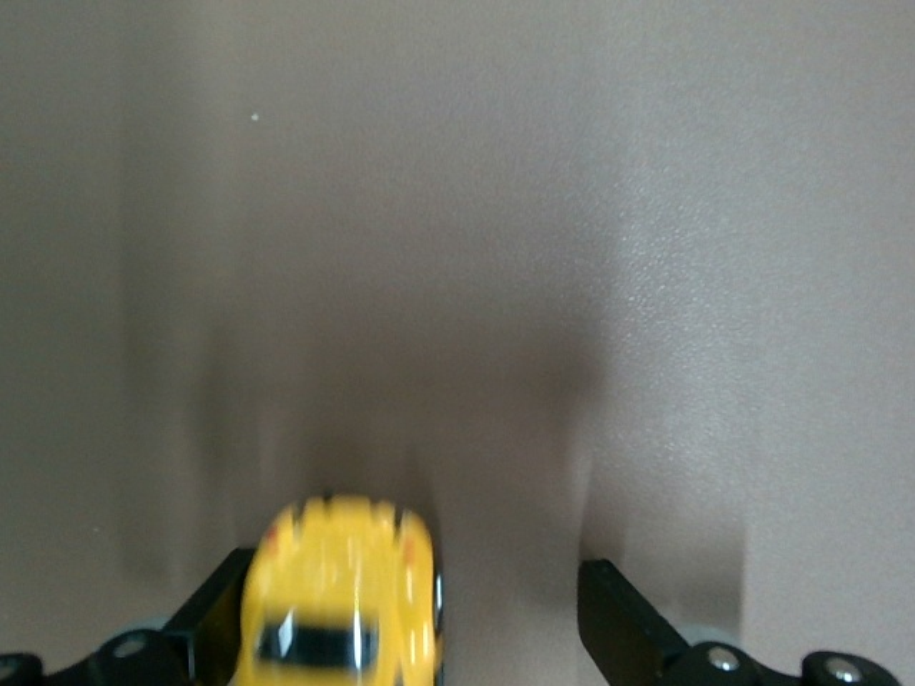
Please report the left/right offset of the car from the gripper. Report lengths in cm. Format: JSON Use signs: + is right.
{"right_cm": -1.5}
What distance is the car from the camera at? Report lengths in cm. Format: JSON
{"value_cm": 11.8}
